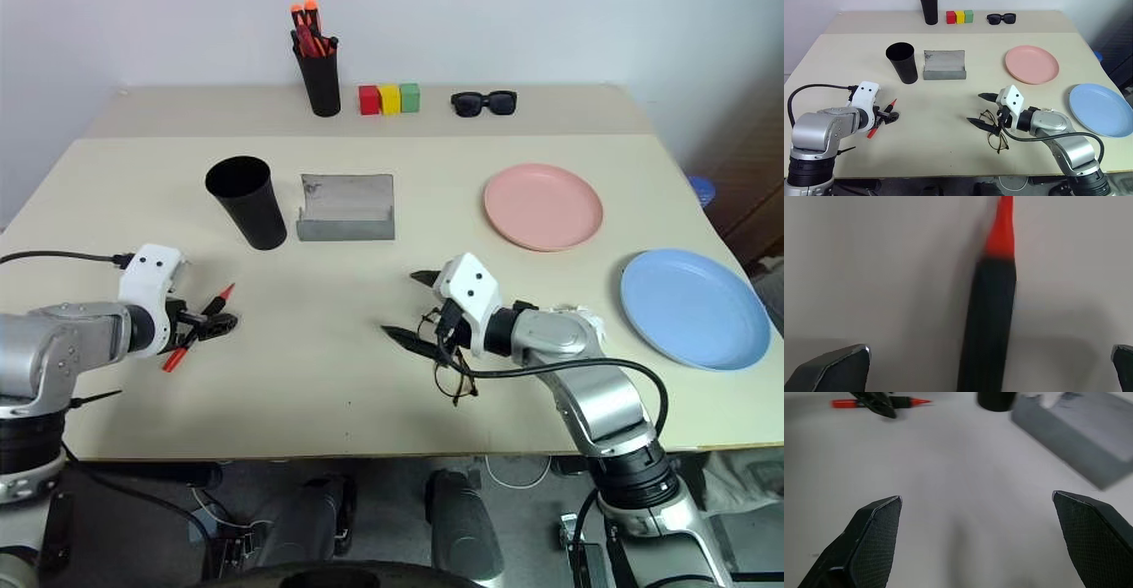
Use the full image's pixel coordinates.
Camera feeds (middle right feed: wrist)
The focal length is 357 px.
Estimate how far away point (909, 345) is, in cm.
10.1
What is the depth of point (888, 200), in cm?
10.3
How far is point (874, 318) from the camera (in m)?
0.101
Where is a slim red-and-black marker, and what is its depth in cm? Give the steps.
Pixel: (985, 332)
Edges: (961, 352), (1005, 358)
Size in pixels = √((1005 - 961)² + (358 - 352)²) = 44 px
Real size ≈ 1.3 cm
Depth = focal length · real size / size in pixels = 357 · 1.3 / 44 = 10.5 cm
